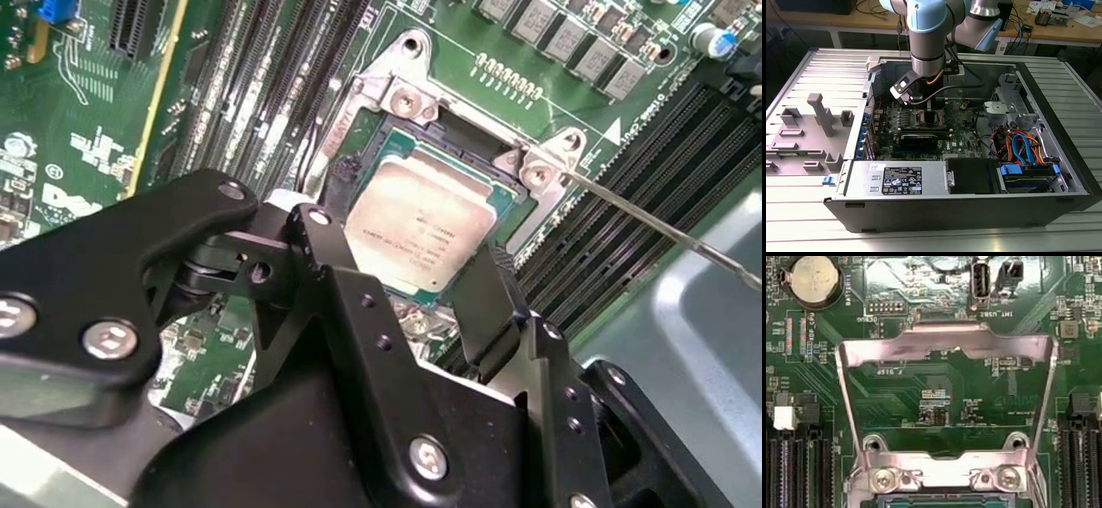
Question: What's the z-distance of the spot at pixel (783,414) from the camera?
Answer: 0.149 m.

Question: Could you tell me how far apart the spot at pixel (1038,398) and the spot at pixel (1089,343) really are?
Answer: 0.030 m.

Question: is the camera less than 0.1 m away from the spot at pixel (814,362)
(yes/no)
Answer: No.

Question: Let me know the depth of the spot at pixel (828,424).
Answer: 0.166 m.

